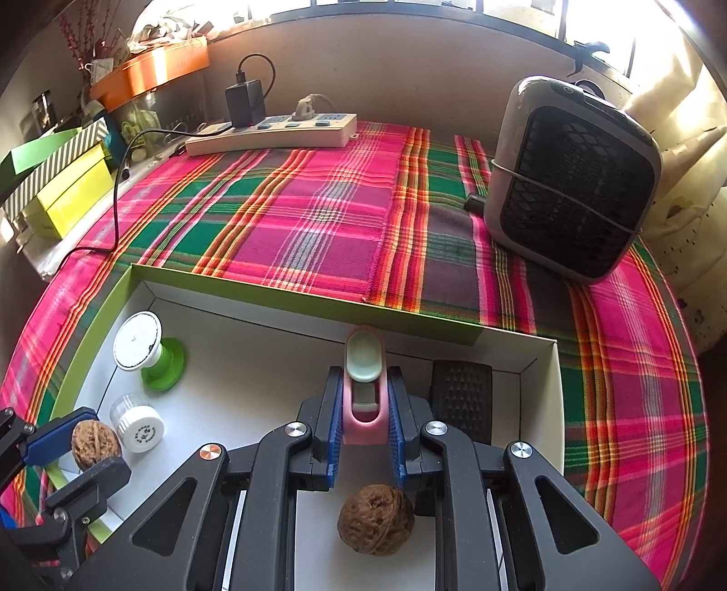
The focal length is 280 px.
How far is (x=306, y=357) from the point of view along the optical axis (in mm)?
136

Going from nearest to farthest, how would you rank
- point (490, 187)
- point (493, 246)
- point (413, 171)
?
point (490, 187)
point (493, 246)
point (413, 171)

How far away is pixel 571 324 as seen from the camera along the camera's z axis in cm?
14.9

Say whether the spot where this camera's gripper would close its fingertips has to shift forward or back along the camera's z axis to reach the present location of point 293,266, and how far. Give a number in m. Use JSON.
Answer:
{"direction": "forward", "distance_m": 0.045}

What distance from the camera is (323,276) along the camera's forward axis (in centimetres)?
17.0

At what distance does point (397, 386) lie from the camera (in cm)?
10.2

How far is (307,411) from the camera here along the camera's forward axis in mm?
90

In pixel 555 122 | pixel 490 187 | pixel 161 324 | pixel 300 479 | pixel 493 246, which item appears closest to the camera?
pixel 300 479

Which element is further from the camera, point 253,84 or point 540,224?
point 253,84

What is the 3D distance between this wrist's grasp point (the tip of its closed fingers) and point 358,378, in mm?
24

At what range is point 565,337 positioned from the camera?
0.143 meters

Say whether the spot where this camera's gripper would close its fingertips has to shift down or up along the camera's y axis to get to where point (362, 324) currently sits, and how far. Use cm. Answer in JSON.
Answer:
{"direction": "up", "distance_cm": 2.8}

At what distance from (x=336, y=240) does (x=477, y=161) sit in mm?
229

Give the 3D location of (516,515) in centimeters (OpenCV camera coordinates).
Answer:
(3.8, 5.2, 4.6)

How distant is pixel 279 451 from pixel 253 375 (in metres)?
0.070

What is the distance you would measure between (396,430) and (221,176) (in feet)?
1.023

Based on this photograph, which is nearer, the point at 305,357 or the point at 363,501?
the point at 363,501

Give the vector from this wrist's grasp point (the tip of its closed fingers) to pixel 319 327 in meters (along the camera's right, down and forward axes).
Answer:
(-0.021, -0.026, 0.002)

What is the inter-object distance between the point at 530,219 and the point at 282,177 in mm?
223

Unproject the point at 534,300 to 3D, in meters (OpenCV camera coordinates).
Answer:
(0.115, -0.003, 0.160)

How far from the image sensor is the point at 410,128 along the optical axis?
34.4cm

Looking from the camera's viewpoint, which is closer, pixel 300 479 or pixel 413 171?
pixel 300 479

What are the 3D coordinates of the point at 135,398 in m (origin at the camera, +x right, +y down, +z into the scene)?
(-0.131, 0.054, 0.116)

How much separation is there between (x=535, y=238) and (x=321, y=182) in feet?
0.613

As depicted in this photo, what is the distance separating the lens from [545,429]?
89mm

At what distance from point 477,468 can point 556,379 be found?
0.199 ft

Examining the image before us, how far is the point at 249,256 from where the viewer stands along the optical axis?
18.1cm
